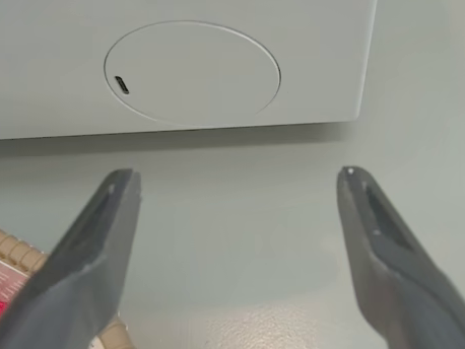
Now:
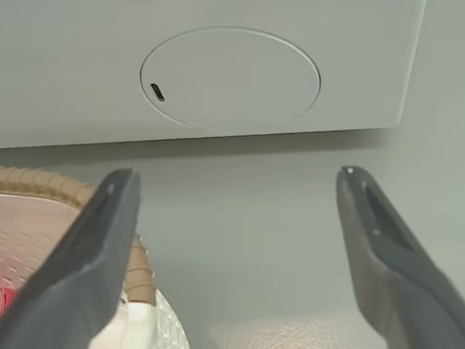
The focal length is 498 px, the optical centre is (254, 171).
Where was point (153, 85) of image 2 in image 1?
[118, 78]
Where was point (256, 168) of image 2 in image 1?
[221, 161]
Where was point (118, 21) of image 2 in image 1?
[80, 14]
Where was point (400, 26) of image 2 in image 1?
[354, 22]
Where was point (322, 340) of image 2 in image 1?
[282, 326]
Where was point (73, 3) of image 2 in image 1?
out of view
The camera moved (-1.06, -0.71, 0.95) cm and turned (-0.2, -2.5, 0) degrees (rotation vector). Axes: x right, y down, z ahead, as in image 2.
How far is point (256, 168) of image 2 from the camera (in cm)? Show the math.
Same point in image 1: (221, 161)
Lens distortion: small
Without the rotation = (221, 161) rotated by (0.2, 2.5, 0) degrees = (243, 159)
Parallax in x = 243 - 256 = -13 px
Pixels from centre = 243 - 254 = -11 px
Depth = (focal length * move right - pixels from centre * move ahead) / parallax = (498 * (-1.06) - (-11) * 0.95) / (-13) = (-527.88 - (-10.45)) / (-13) = -517.43 / (-13) = 39.8 cm
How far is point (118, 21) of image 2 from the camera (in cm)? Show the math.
Same point in image 1: (80, 14)
Lens distortion: small
Without the rotation = (80, 14) rotated by (0.2, 2.5, 0) degrees = (104, 14)
Parallax in x = 104 - 118 = -14 px
Pixels from centre = 104 - 254 = -150 px
Depth = (focal length * move right - pixels from centre * move ahead) / parallax = (498 * (-1.06) - (-150) * 0.95) / (-14) = (-527.88 - (-142.5)) / (-14) = -385.38 / (-14) = 27.5 cm
